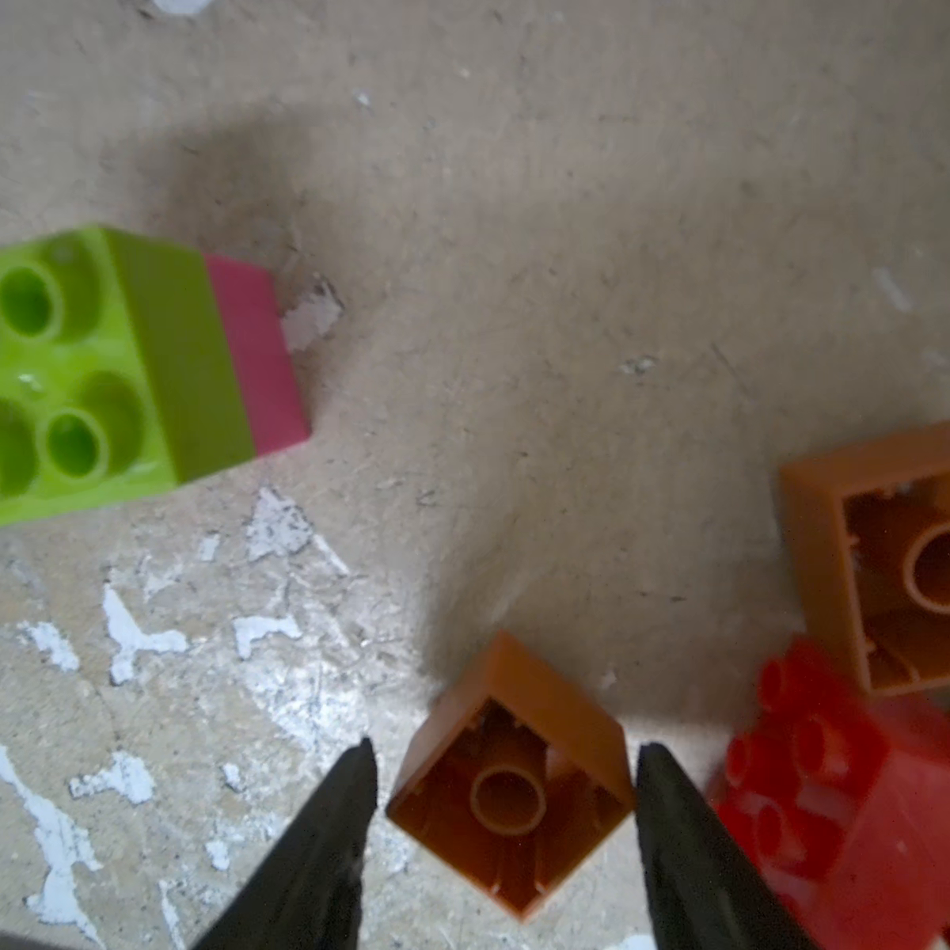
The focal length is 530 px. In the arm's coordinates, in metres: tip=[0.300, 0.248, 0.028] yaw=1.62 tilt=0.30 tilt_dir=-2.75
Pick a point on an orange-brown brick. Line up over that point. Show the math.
Orange-brown brick: pixel (508, 790)
Spot straight below the gripper: (503, 777)
Offset right in the image ≈ 0.001 m
Offset up in the image ≈ -0.003 m
Image right, in the arm's axes = (cos(yaw), sin(yaw)) = (cos(1.62), sin(1.62)) = (-0.049, 0.999)
Image up, in the arm's axes = (-sin(yaw), cos(yaw)) = (-0.999, -0.049)
Move = offset right × image right + offset up × image up = 0.001 × (-0.049, 0.999) + (-0.003) × (-0.999, -0.049) = (0.003, 0.001) m
New position = tip + move = (0.300, 0.248) + (0.003, 0.001) = (0.303, 0.249) m
Distance to move = √(0.003² + 0.001²) = 0.003 m
Lined up before moving (within 0.02 m)? 0.003 < 0.02, so yes
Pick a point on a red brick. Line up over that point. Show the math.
Red brick: pixel (862, 796)
Spot straight below the gripper: (503, 777)
Offset right in the image ≈ 0.054 m
Offset up in the image ≈ 0.010 m (measured in the arm's xy plane; from this camera angle, the point appears below the landing spot)
Image right, in the arm's axes = (cos(yaw), sin(yaw)) = (cos(1.62), sin(1.62)) = (-0.049, 0.999)
Image up, in the arm's axes = (-sin(yaw), cos(yaw)) = (-0.999, -0.049)
Move = offset right × image right + offset up × image up = 0.054 × (-0.049, 0.999) + 0.010 × (-0.999, -0.049) = (-0.013, 0.053) m
New position = tip + move = (0.300, 0.248) + (-0.013, 0.053) = (0.287, 0.301) m
Distance to move = √((-0.013)² + 0.053²) = 0.055 m
Lined up before moving (within 0.02 m)? 0.055 ≥ 0.02, so no
